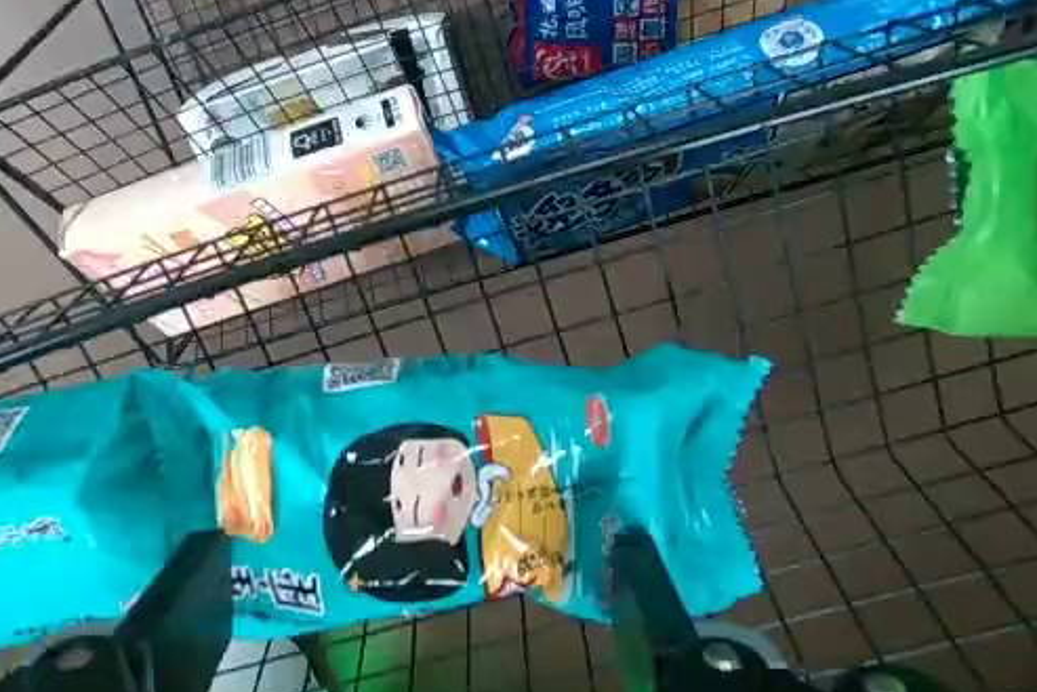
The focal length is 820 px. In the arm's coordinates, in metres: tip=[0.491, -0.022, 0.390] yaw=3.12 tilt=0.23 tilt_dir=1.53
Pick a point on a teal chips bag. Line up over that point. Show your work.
Teal chips bag: at (425, 491)
Where the gripper would land: (425, 553)
Offset right in the image ≈ 0.002 m
Offset up in the image ≈ 0.019 m
Image right, in the arm's axes = (cos(yaw), sin(yaw)) = (cos(3.12), sin(3.12)) = (-1.000, 0.022)
Image up, in the arm's axes = (-sin(yaw), cos(yaw)) = (-0.022, -1.000)
Move = offset right * image right + offset up * image up = 0.002 * (-1.000, 0.022) + 0.019 * (-0.022, -1.000) = (-0.002, -0.019) m
Target = tip + move = (0.491, -0.022) + (-0.002, -0.019) = (0.489, -0.041) m
Distance to move = sqrt((-0.002)^2 + (-0.019)^2) = 0.019 m
Already lined up (within 0.02 m)? 0.019 < 0.02, so yes
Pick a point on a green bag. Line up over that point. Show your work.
Green bag: at (1033, 202)
Where the gripper would land: (425, 553)
Offset right in the image ≈ 0.107 m
Offset up in the image ≈ 0.067 m
Image right, in the arm's axes = (cos(yaw), sin(yaw)) = (cos(3.12), sin(3.12)) = (-1.000, 0.022)
Image up, in the arm's axes = (-sin(yaw), cos(yaw)) = (-0.022, -1.000)
Move = offset right * image right + offset up * image up = 0.107 * (-1.000, 0.022) + 0.067 * (-0.022, -1.000) = (-0.108, -0.065) m
Target = tip + move = (0.491, -0.022) + (-0.108, -0.065) = (0.383, -0.087) m
Distance to move = sqrt((-0.108)^2 + (-0.065)^2) = 0.126 m
Already lined up (within 0.02 m)? 0.126 >= 0.02, so no
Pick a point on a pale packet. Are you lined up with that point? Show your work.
Pale packet: at (301, 171)
Where the gripper would land: (425, 553)
Offset right in the image ≈ -0.057 m
Offset up in the image ≈ 0.033 m
Image right, in the arm's axes = (cos(yaw), sin(yaw)) = (cos(3.12), sin(3.12)) = (-1.000, 0.022)
Image up, in the arm's axes = (-sin(yaw), cos(yaw)) = (-0.022, -1.000)
Move = offset right * image right + offset up * image up = -0.057 * (-1.000, 0.022) + 0.033 * (-0.022, -1.000) = (0.056, -0.034) m
Target = tip + move = (0.491, -0.022) + (0.056, -0.034) = (0.547, -0.056) m
Distance to move = sqrt(0.056^2 + (-0.034)^2) = 0.066 m
Lined up (within 0.02 m)? 0.066 >= 0.02, so no
